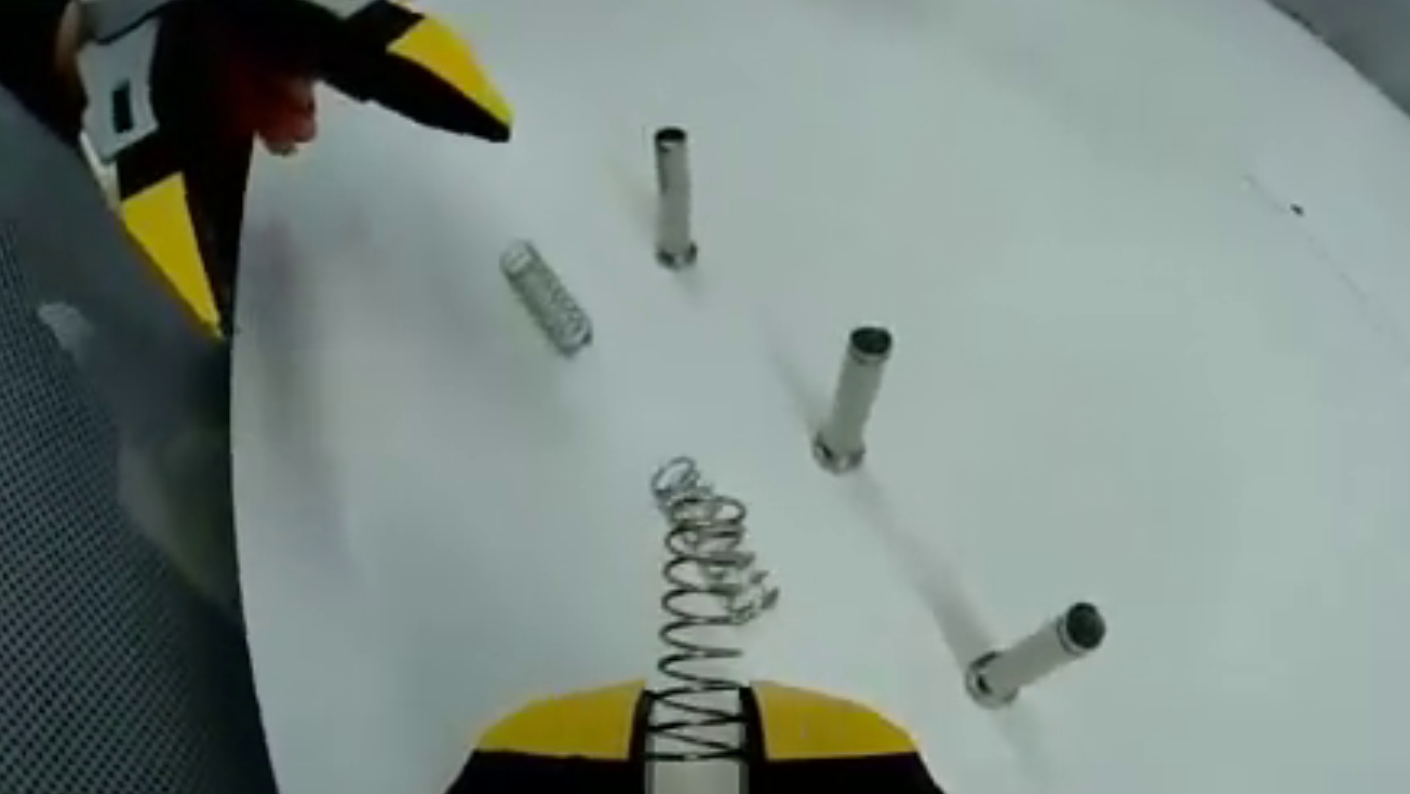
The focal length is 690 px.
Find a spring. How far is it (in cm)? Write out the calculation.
Pixel: (714, 594)
Edges: (662, 609), (763, 611)
Apparent size = sqrt((763 - 662)^2 + (611 - 609)^2) = 101 px
Physical size: about 2.9 cm
Distance = focal length * physical size / apparent size = 690 * 2.9 / 101 = 19.8 cm
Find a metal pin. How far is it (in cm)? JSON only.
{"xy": [844, 442], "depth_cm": 20.7}
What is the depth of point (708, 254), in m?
0.277
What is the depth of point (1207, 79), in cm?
40.0
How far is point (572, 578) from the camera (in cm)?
20.0
